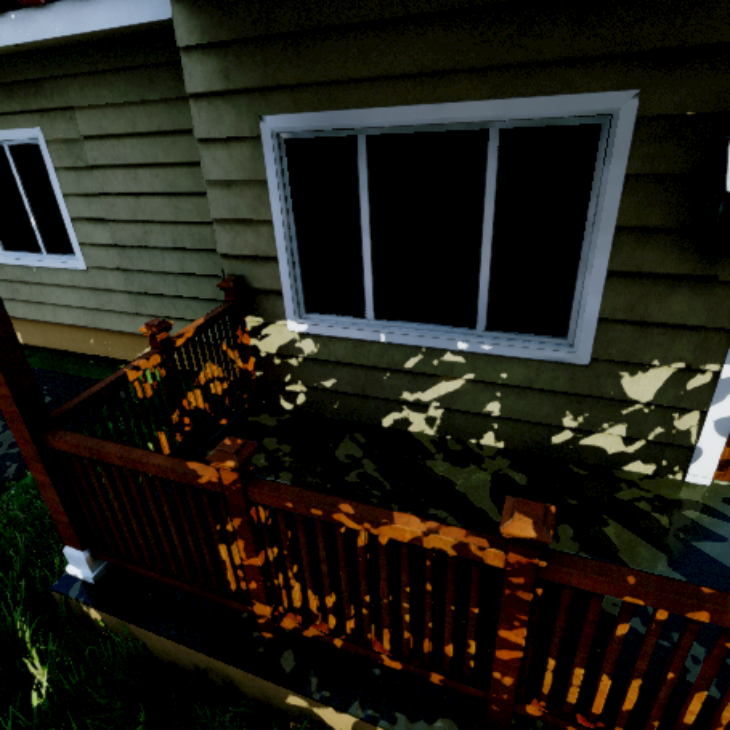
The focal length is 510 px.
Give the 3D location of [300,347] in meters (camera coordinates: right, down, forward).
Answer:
(-0.49, -0.13, 3.79)

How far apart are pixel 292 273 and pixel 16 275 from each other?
14.5ft

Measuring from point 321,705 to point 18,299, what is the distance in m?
6.20

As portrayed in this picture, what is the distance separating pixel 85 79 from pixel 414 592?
490cm

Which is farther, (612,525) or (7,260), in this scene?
(7,260)

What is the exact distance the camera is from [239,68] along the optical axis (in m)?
3.02

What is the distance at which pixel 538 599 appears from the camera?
1.65 m

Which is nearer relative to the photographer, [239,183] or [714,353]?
[714,353]

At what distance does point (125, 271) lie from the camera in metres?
5.32

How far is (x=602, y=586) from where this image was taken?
151 cm

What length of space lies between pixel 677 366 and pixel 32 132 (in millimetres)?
5785

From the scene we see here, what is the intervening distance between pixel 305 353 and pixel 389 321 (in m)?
0.72

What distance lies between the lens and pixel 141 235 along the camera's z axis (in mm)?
5005

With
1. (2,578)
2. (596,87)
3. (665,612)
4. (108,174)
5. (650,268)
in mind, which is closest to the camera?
(665,612)

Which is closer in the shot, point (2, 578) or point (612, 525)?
point (612, 525)

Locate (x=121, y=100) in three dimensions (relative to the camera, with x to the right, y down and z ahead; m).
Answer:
(-2.11, -2.27, 4.40)

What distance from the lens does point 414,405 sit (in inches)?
145

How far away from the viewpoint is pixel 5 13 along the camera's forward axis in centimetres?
388

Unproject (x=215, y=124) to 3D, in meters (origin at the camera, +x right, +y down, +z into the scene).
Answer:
(-0.94, -1.50, 3.23)

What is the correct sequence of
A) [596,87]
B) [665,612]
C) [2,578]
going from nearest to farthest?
[665,612] → [596,87] → [2,578]

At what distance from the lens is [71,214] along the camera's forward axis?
521 cm

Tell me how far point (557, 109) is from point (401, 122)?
78cm

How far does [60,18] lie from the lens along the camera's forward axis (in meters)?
3.74
